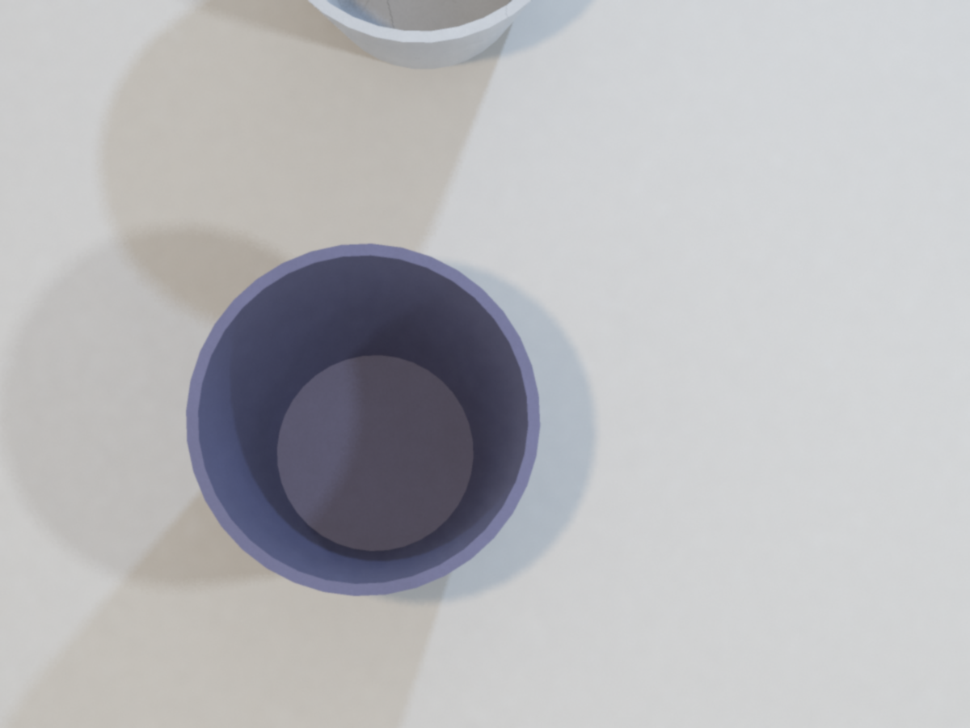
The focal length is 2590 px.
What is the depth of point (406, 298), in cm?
67.8
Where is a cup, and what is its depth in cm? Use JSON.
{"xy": [363, 420], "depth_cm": 73.5}
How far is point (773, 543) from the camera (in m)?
0.735
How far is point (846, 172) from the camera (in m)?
0.749
